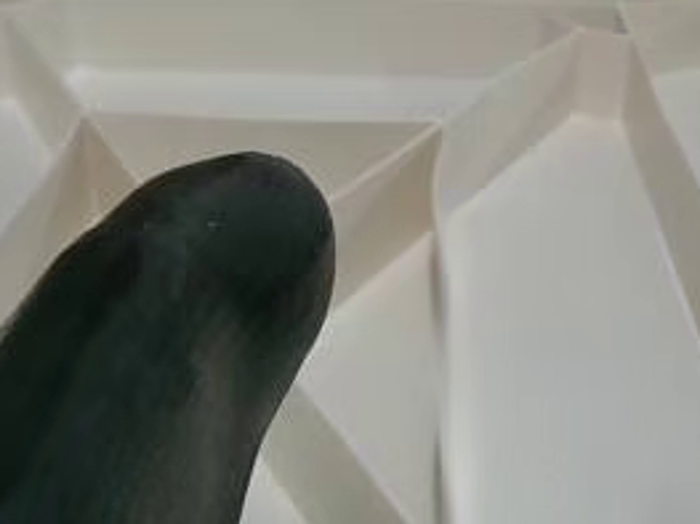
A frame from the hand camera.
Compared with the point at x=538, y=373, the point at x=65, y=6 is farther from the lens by 0.121 meters.
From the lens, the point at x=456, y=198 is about 0.326 meters away.
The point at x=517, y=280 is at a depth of 0.298 meters.
